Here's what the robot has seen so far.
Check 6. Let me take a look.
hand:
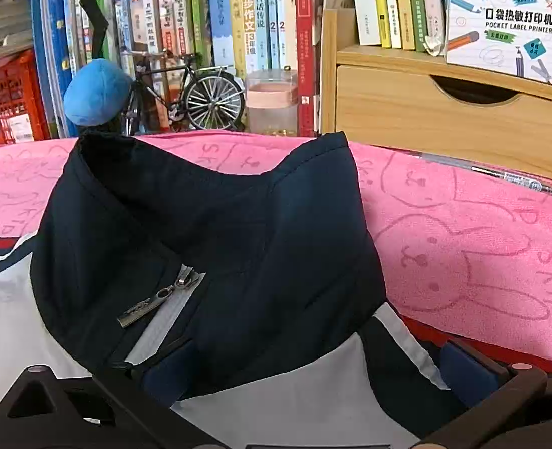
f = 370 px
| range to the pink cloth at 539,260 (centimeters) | 18 |
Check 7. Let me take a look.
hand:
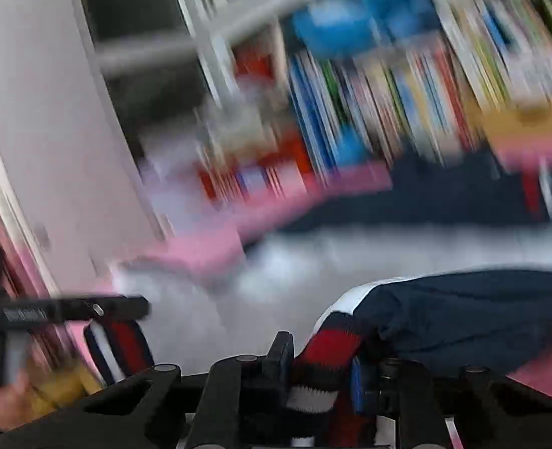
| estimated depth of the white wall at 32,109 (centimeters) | 73 |
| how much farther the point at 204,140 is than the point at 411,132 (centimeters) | 27 |
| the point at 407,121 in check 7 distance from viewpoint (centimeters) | 74 |
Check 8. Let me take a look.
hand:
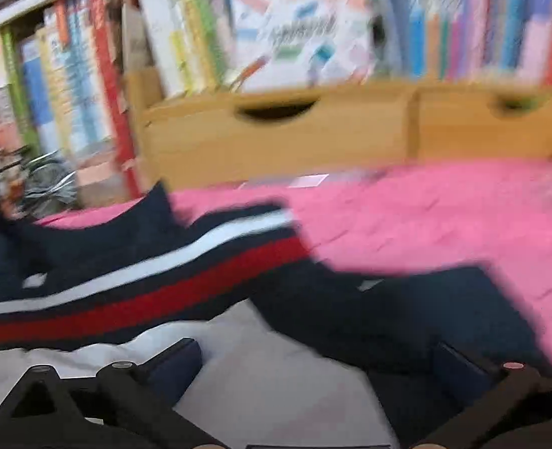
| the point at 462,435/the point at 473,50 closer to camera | point at 462,435 |
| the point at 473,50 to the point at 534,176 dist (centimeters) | 14 |
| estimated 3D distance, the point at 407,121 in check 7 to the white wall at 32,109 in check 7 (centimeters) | 86 |
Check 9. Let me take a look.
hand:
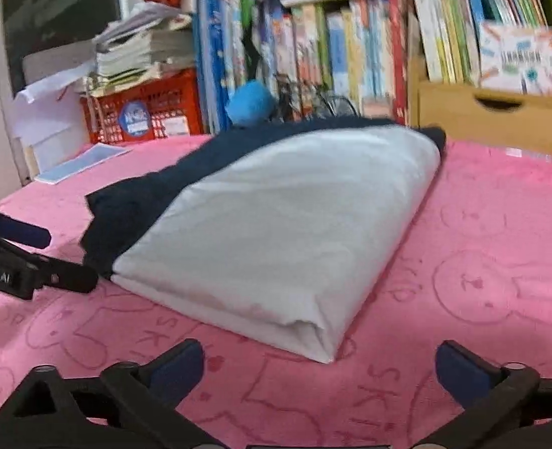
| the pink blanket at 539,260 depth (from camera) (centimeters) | 22 |
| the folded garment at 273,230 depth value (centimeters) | 23 |
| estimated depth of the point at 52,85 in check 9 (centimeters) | 66 |
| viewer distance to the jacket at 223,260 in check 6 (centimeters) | 18 |
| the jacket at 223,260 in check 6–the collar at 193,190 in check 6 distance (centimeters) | 4 |
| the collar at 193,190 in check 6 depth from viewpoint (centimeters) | 18 |
